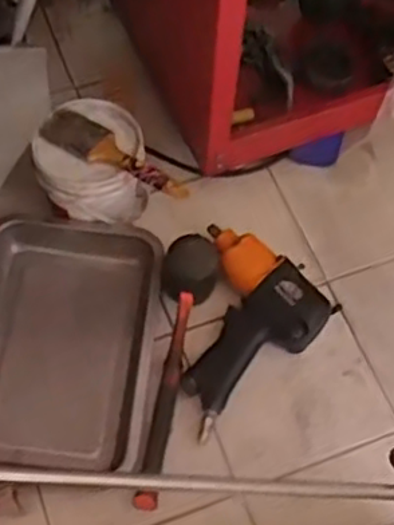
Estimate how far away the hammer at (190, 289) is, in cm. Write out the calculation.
Opposite edges: (200, 235), (133, 507)
Actual span across the view: about 30.5 cm
Span in pixels = sqrt((200 - 133)^2 + (507 - 235)^2) = 280 px
Focal length: about 810 px
Depth = focal length * actual span / span in pixels = 810 * 30.5 / 280 = 88.2 cm
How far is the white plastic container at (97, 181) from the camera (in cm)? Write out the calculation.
Opposite edges: (90, 97), (90, 221)
Actual span across the view: about 15.0 cm
Span in pixels = 221 - 97 = 124 px
Depth = focal length * actual span / span in pixels = 810 * 15.0 / 124 = 98.0 cm
